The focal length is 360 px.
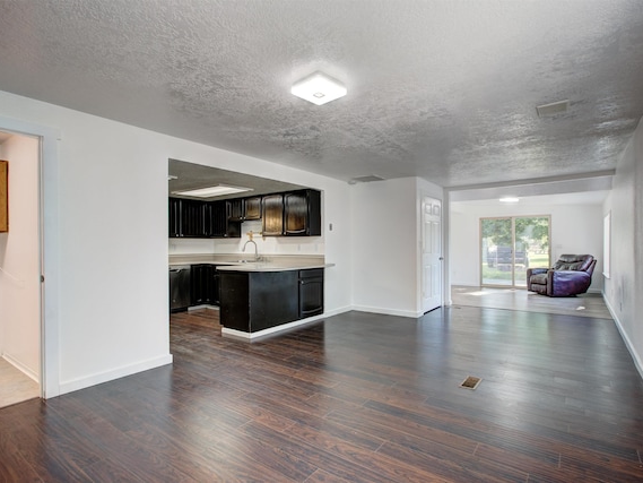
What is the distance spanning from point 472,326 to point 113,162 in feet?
15.8

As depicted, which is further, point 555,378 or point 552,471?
point 555,378

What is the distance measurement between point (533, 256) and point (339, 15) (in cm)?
980

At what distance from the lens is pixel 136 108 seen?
2.94m

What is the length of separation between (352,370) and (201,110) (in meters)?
2.64

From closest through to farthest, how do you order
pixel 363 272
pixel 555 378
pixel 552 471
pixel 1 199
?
pixel 552 471, pixel 555 378, pixel 1 199, pixel 363 272

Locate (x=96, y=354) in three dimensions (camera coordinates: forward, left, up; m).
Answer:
(3.13, 1.90, -0.96)

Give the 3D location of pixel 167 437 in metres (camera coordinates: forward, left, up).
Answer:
(2.25, 0.94, -1.21)

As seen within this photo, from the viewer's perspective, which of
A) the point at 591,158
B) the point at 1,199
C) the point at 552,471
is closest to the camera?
the point at 552,471

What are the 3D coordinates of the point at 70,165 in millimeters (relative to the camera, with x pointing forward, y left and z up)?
(2993, 2023, 612)

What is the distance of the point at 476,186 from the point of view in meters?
6.44

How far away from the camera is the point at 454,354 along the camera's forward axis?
12.4ft

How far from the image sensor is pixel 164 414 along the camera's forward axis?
2551 millimetres

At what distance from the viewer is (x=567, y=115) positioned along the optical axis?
2.99m

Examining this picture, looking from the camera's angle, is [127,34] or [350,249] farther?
[350,249]

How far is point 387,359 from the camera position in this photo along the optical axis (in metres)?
3.67

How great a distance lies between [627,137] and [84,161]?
17.1 feet

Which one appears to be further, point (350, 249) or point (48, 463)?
point (350, 249)

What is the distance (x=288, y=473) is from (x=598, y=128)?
3.91m

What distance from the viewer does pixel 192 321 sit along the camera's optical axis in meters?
5.67

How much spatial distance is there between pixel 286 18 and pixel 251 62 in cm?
50

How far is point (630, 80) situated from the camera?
2354 mm

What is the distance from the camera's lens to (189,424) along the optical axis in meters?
2.40
